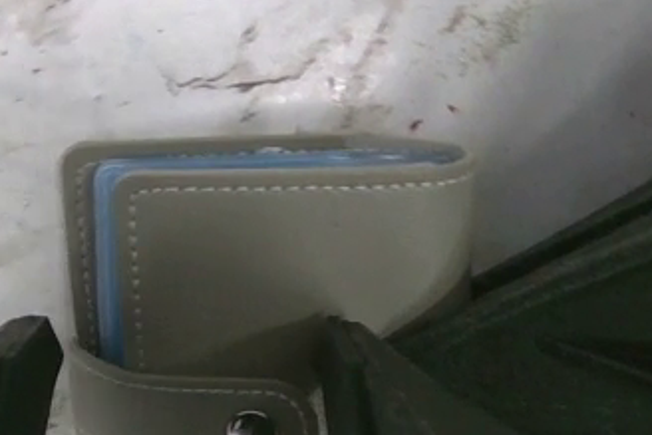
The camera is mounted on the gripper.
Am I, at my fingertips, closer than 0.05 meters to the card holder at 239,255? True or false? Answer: true
